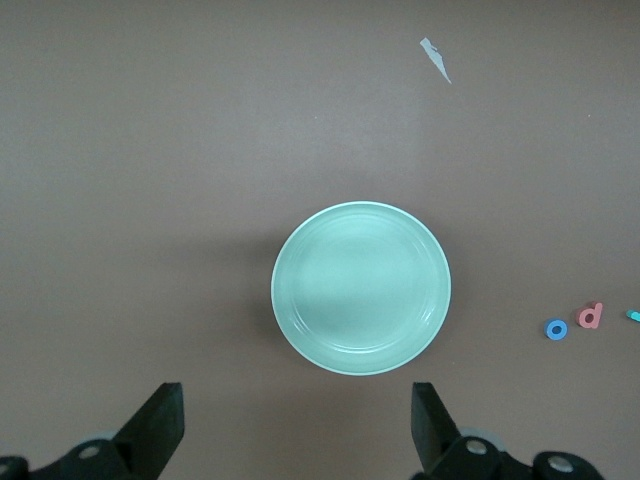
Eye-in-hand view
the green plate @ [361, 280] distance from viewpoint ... 44.7 centimetres
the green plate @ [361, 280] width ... 19.7 centimetres
